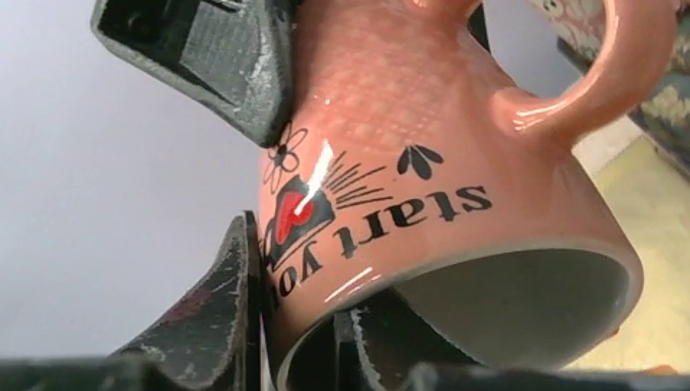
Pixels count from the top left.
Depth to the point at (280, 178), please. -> 4.7 inches
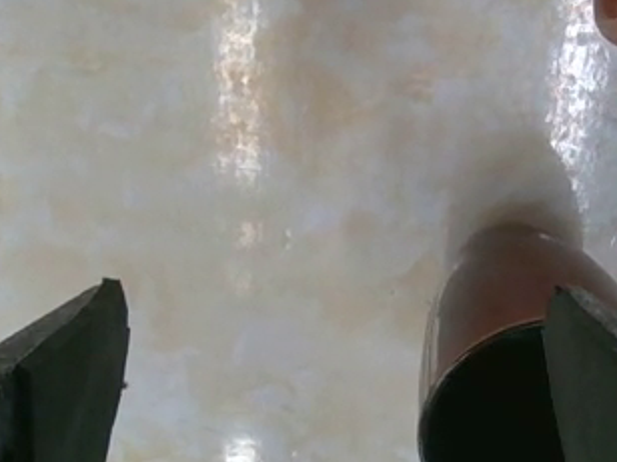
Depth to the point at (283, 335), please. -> 11.9 inches
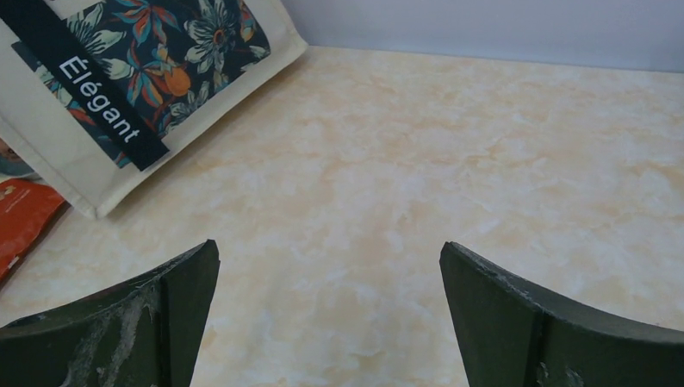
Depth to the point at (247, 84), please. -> 18.3 inches
